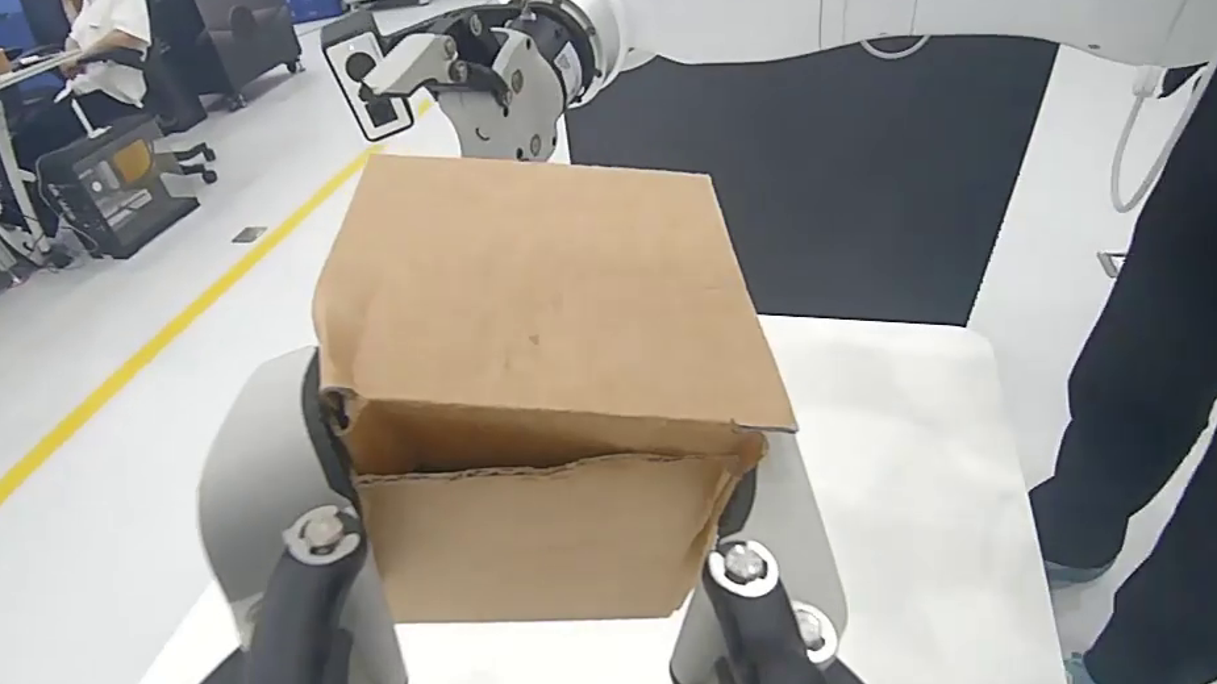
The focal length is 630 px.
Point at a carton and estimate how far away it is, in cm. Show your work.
Pixel: (545, 316)
Edges: (320, 391), (782, 383)
Size in the image = √((782 - 320)² + (391 - 383)²) = 462 px
True size ≈ 7.6 cm
Distance = focal length · true size / size in the image = 630 · 7.6 / 462 = 10.4 cm
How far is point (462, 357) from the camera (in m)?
0.104
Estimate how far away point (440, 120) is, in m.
3.200
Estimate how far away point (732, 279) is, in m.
0.123
